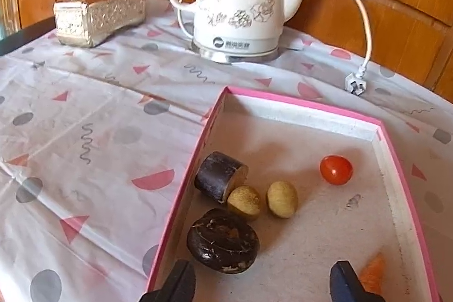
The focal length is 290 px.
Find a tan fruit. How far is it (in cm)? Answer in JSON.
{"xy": [281, 195], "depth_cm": 22.0}
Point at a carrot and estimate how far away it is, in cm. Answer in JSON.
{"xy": [372, 272], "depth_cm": 19.1}
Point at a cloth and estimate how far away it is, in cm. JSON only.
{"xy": [41, 144], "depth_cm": 24.5}
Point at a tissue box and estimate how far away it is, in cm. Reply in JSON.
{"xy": [89, 16], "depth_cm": 38.1}
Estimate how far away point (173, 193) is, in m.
0.233
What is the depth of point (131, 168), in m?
0.246
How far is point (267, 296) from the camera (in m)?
0.186
